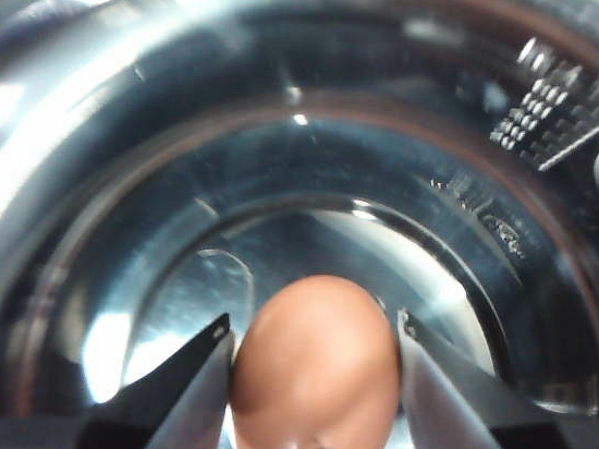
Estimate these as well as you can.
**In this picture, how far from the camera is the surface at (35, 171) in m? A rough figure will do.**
In camera coordinates, the surface at (35, 171) has a depth of 0.14 meters.

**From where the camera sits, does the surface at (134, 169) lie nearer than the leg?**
There isn't a leg in this view.

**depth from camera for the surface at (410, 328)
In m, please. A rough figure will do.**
The camera sees the surface at (410, 328) at a depth of 0.12 meters.

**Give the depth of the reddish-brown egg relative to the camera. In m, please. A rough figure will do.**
The distance between the camera and the reddish-brown egg comes out to 0.11 meters.

